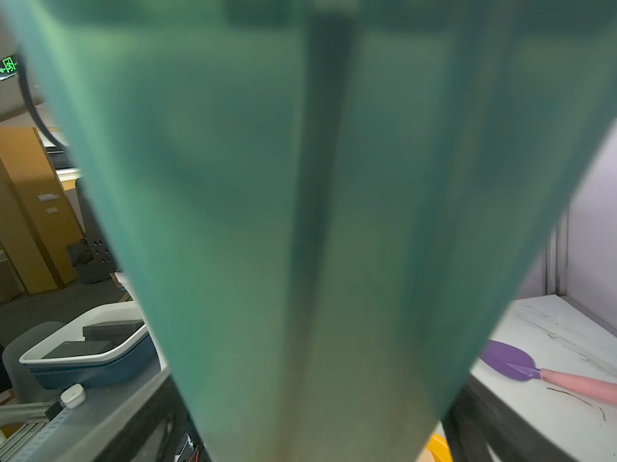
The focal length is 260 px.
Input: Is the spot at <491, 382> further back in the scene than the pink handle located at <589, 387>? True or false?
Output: True
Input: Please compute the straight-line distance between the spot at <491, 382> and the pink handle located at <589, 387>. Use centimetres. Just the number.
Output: 12.0
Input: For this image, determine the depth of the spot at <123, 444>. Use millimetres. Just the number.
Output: 66
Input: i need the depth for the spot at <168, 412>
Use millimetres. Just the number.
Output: 82
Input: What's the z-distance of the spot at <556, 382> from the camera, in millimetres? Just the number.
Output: 416
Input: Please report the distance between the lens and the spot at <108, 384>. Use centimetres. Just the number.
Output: 70.8
